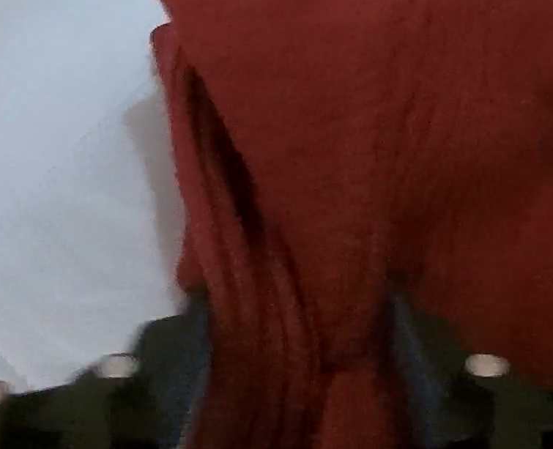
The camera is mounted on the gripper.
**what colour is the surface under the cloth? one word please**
white

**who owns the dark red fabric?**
i can't tell who owns it from the photo.

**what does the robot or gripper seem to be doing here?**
it seems to be handling a piece of cloth, maybe to fold or move it.

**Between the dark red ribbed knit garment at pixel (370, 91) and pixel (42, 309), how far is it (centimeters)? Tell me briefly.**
I'd say 13.7 centimetres.

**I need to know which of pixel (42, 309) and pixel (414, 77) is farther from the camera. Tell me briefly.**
Pixel (42, 309) sits farther back.

